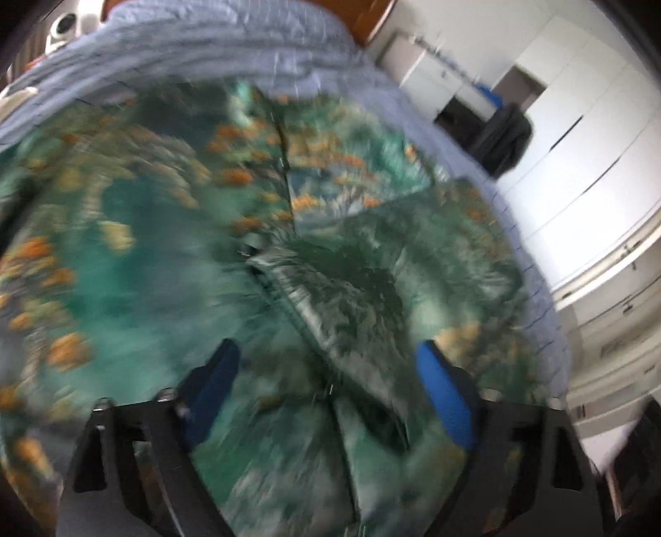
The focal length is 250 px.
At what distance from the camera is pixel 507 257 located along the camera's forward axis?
24.8 centimetres

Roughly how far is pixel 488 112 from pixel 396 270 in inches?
81.71

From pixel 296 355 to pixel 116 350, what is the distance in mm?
101

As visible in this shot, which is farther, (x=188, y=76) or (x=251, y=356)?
(x=188, y=76)

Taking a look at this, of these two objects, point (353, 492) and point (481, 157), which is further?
point (481, 157)

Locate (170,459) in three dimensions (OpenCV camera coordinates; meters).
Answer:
(-0.039, 0.046, 0.041)

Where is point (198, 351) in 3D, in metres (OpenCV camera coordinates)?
(-0.066, 0.039, 0.113)

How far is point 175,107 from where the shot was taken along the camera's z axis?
0.186 metres

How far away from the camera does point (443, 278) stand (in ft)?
0.692

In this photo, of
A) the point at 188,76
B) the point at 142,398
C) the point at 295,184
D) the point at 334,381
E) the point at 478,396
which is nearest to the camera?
the point at 478,396

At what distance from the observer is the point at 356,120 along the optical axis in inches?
12.44

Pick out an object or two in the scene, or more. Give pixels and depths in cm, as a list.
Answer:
- dark garment [504, 141]: 137.5 cm

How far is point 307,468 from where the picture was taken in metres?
0.105

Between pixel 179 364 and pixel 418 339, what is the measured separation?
158 mm

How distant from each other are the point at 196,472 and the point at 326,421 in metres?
0.093

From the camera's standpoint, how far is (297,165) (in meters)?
0.233

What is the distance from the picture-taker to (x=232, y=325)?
0.421 feet

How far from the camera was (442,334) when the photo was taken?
0.181 meters
